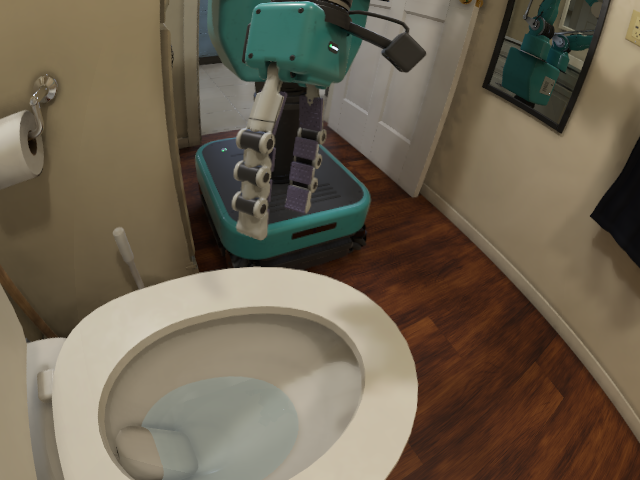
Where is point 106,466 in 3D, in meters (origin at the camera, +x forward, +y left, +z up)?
(0.200, 0.211, -0.224)

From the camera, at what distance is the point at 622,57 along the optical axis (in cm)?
49.1

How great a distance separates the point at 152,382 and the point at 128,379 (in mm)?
48

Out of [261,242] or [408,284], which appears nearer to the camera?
[261,242]

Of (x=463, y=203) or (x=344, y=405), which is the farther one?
(x=463, y=203)

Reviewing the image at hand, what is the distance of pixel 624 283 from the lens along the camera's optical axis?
2.189 ft

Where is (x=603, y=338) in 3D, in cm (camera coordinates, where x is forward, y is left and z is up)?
(75.0, -100.7, -35.0)

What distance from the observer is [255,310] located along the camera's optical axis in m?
0.382

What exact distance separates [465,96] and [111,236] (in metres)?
1.286

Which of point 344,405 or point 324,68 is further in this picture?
point 344,405

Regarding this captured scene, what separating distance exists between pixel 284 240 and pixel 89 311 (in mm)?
582

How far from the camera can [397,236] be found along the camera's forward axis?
119.7cm

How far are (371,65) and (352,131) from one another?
39.9 centimetres

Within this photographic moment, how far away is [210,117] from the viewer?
5.935ft

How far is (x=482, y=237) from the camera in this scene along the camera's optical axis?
1186mm

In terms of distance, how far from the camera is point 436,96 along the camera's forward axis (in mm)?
1101

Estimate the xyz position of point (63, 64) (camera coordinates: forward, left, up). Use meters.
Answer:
(0.324, 0.409, 0.280)

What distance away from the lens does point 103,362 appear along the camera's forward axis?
0.921 ft

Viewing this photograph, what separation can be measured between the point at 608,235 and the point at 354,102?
4.463 ft

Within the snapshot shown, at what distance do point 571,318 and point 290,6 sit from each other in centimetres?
126.3

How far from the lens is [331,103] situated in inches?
69.33

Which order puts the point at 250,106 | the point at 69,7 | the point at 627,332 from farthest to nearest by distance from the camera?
the point at 250,106 → the point at 627,332 → the point at 69,7

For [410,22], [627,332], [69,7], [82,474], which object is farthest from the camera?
[410,22]
